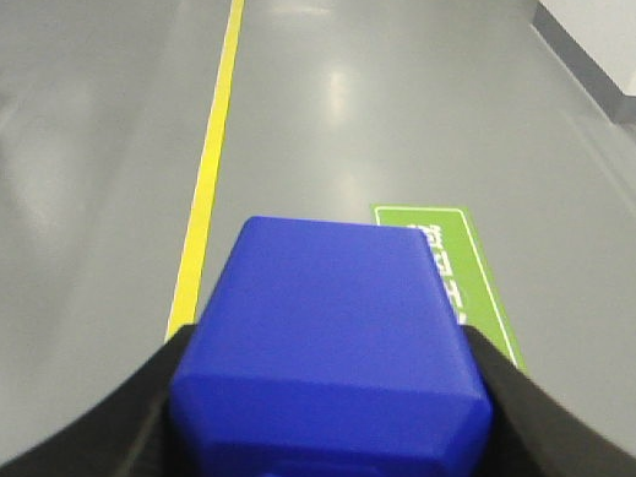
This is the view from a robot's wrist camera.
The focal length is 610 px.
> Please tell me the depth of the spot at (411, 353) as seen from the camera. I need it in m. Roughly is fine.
0.10 m, roughly.
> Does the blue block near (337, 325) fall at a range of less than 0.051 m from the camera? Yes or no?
no
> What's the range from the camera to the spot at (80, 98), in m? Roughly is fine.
About 2.14 m from the camera.
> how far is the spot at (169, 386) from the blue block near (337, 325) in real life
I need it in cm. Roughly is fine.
About 3 cm, straight-line.
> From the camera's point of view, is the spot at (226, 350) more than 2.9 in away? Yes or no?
yes
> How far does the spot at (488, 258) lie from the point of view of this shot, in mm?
Estimated at 1654 mm.
